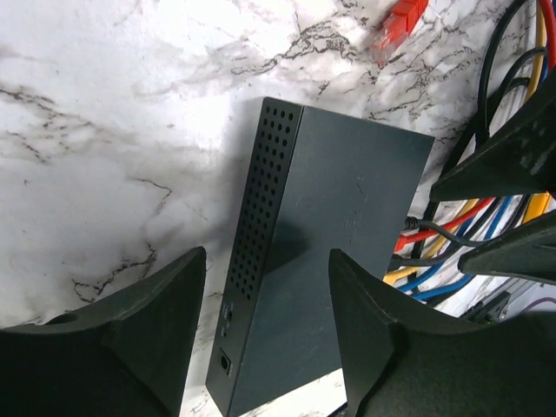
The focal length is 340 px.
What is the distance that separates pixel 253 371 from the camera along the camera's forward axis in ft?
0.55

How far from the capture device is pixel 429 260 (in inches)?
10.58

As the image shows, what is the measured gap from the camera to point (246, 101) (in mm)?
136

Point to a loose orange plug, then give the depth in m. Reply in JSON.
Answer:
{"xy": [400, 17], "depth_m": 0.156}

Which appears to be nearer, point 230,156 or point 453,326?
point 453,326

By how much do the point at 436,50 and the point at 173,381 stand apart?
0.700 ft

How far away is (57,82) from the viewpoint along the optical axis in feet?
0.32

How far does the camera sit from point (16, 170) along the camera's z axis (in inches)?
3.94

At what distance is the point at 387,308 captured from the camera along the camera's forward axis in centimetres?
8.2

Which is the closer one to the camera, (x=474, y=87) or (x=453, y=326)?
(x=453, y=326)

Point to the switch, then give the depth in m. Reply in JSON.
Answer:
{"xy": [347, 234], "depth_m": 0.171}

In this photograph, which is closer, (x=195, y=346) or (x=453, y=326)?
(x=453, y=326)

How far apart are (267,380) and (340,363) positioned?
64mm

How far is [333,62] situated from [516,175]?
14.7 centimetres

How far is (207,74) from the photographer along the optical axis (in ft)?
0.40

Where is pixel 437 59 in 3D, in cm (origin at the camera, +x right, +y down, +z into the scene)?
(9.3, -9.1, 20.1)

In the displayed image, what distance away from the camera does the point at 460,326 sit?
67 millimetres

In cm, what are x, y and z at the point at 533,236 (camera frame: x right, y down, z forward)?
(12.4, 1.2, 16.6)

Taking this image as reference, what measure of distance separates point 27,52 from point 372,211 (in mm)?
149
